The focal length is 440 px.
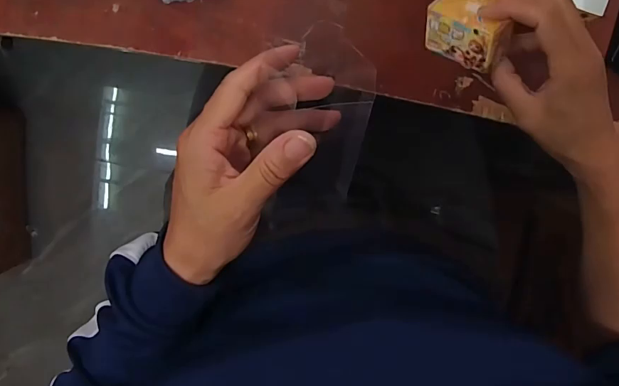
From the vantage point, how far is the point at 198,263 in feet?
0.87

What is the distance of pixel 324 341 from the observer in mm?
255

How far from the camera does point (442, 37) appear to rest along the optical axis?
26.6 cm

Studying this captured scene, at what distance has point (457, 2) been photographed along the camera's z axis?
0.847 feet

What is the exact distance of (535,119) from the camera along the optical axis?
264 millimetres

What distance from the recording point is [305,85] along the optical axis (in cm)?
28.2

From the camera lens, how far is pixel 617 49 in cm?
33.4

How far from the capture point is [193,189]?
0.816 ft

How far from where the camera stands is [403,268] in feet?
1.07
